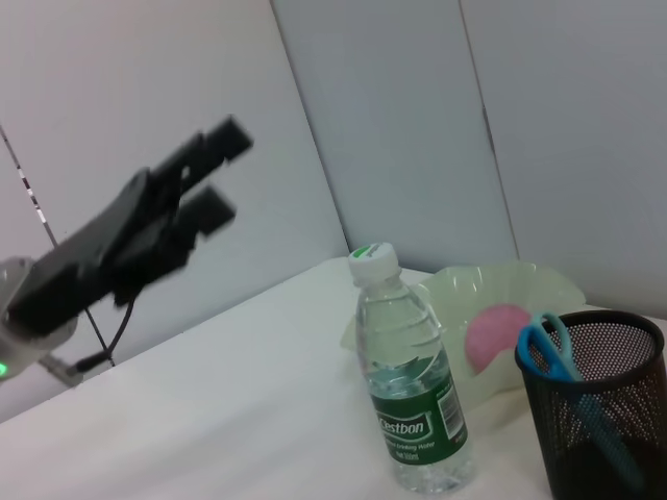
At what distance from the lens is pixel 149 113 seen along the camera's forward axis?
85.9cm

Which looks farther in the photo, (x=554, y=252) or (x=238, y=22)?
(x=238, y=22)

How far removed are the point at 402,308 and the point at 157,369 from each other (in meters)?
0.493

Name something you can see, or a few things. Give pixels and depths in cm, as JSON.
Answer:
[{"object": "upright bottle", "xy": [409, 380], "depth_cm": 41.9}]

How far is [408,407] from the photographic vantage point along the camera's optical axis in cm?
42.3

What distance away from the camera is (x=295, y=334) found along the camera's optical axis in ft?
2.568

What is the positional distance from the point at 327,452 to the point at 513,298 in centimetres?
24.1

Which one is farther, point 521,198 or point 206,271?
point 206,271

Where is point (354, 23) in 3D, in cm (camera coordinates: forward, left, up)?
(77.9, -1.8, 28.0)

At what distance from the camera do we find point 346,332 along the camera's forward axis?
61.3cm

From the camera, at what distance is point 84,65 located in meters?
0.810

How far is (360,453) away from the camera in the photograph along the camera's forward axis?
515 mm

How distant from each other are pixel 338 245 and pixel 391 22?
1.343ft

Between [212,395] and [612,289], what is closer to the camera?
[612,289]

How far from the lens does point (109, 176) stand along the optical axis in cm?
84.5

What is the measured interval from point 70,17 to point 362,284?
60.5 cm

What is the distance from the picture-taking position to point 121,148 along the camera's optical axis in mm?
846

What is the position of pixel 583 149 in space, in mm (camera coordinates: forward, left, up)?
(569, -217, 91)
